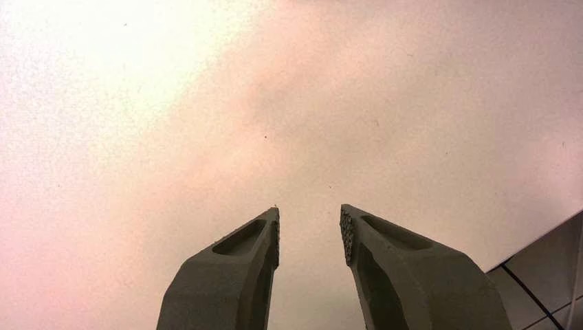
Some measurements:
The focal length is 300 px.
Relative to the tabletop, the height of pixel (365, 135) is 0.000 m.
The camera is 0.283 m above the tabletop.
